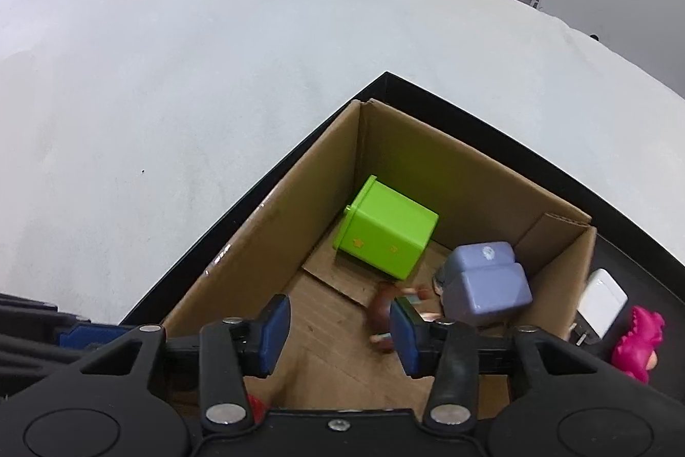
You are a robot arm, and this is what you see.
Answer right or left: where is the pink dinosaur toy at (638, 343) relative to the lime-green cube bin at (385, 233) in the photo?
Right
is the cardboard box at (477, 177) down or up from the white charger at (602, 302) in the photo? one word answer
Up
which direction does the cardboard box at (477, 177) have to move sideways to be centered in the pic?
Left
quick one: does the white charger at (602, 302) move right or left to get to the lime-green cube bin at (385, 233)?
Left
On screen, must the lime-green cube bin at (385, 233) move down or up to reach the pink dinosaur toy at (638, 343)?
Down
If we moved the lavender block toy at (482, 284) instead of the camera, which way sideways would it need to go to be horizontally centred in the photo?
Left
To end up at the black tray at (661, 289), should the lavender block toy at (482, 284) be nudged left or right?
Right
